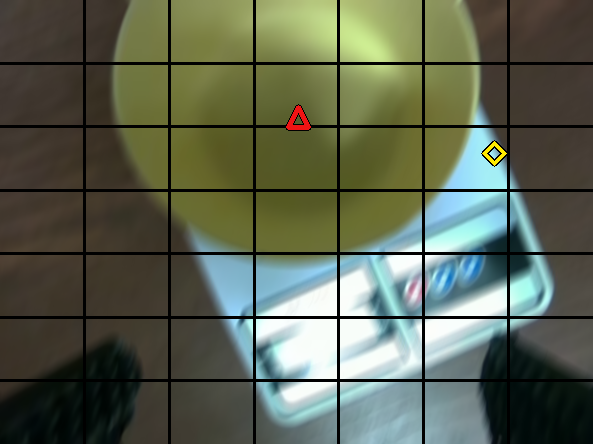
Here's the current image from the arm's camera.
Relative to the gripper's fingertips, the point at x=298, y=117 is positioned 1 centimeter to the left, 4 centimeters up and 11 centimeters forward.
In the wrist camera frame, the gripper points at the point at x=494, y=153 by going up.
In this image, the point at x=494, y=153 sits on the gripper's right.
